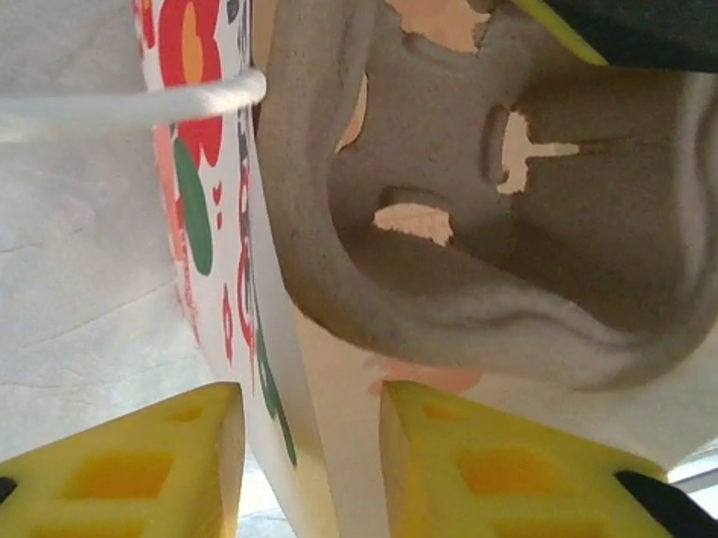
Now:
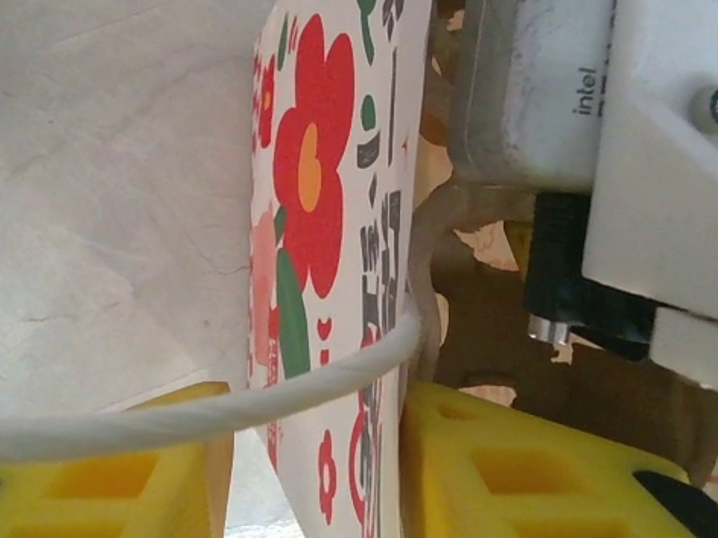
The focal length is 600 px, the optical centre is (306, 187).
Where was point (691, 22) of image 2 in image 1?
out of view
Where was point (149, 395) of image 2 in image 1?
[122, 311]
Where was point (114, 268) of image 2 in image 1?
[75, 196]
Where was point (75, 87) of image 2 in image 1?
[17, 27]
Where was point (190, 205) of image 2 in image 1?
[142, 130]
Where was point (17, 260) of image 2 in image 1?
out of view
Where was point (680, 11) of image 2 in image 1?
out of view
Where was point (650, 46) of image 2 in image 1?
out of view
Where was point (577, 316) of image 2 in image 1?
on the gripper
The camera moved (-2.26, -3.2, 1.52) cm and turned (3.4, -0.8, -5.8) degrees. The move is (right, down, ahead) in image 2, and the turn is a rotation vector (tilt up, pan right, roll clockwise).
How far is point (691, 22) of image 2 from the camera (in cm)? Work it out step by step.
Same point in image 1: out of view, so can't triangulate
Depth by eye ≈ 6.4 cm
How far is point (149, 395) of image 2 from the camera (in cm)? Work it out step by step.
Same point in image 1: (122, 311)
Lens distortion: small
With the camera's turn undone = (122, 311) rotated by (-3.4, 0.8, 5.8) degrees = (115, 329)
Disparity in y = 329 − 395 = -66 px
Pixels from centre = 329 − 187 = 142 px
Depth = (focal length × move down − pixels from centre × move ahead) / disparity = (600 × (-3.2) − 142 × 1.52) / (-66) = (-1920 − 215.84) / (-66) = -2135.84 / (-66) = 32.4 cm
